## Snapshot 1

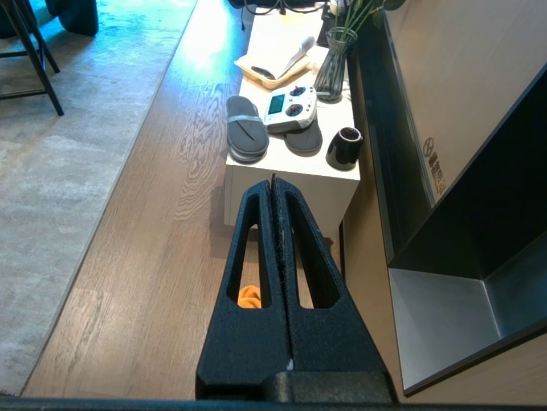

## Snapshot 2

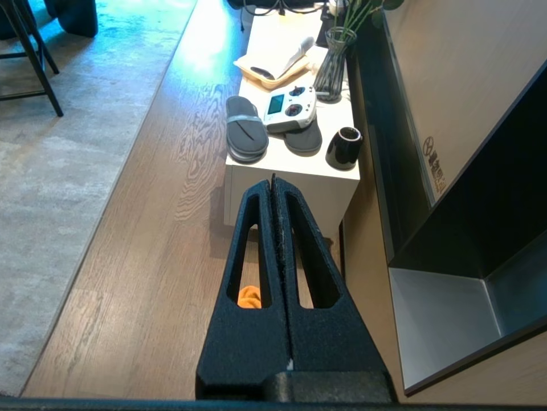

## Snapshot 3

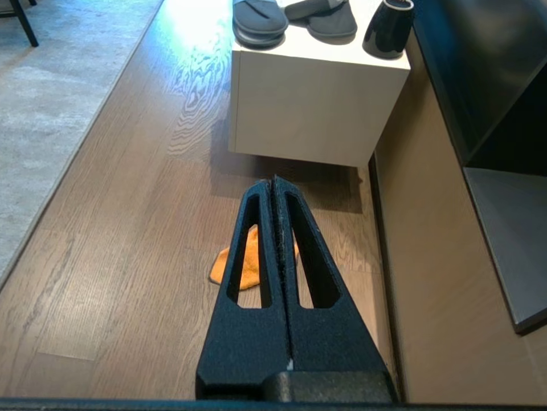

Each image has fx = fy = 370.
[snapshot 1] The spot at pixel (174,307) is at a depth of 3.8 ft.
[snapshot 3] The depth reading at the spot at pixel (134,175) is 3.4 ft.
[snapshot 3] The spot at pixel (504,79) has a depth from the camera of 1.9 ft.
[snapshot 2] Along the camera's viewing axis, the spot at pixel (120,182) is 4.7 ft out.
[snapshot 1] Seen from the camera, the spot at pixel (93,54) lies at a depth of 6.4 ft.
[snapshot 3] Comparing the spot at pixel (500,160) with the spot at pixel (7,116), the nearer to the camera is the spot at pixel (500,160).
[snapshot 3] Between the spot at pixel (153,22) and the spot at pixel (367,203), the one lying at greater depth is the spot at pixel (153,22).
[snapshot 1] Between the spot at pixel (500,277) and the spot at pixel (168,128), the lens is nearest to the spot at pixel (500,277).
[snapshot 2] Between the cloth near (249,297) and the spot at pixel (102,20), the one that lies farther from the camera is the spot at pixel (102,20).
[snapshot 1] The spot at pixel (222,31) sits 7.4 ft from the camera.
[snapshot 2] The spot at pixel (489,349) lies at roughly 1.9 ft from the camera.
